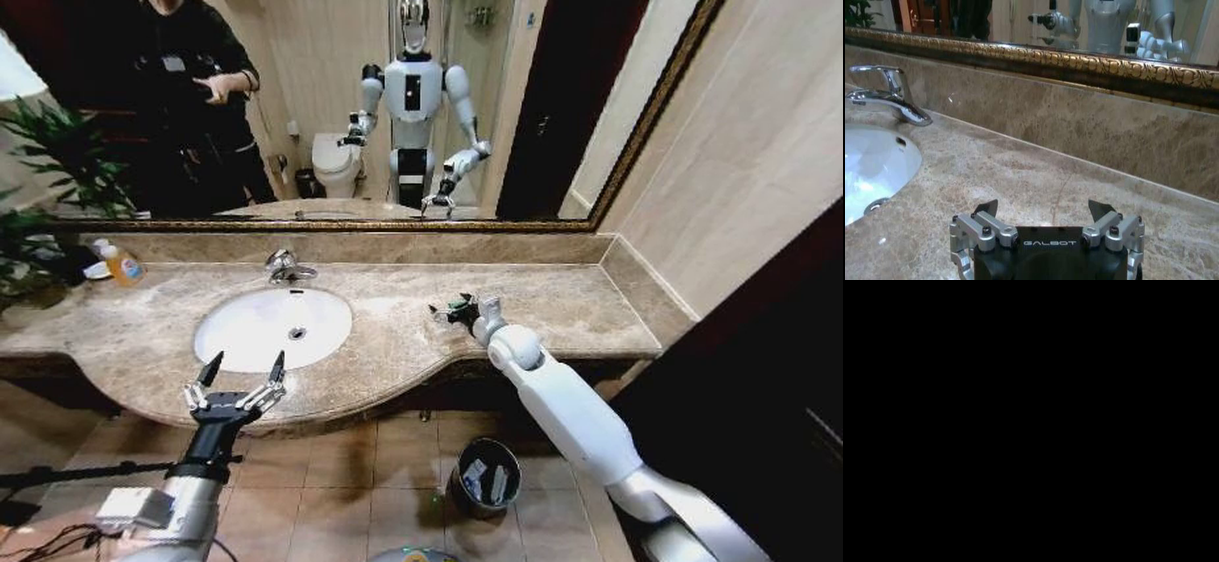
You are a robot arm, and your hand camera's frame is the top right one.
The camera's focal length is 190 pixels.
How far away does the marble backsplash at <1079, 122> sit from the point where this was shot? Approx. 42.4 cm
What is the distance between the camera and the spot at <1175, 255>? Approx. 27.0 cm
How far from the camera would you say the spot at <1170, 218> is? Approx. 32.1 cm
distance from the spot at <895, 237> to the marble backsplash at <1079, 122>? Approx. 36.4 cm
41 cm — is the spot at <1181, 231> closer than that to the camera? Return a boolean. True
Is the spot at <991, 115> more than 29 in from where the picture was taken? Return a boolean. False
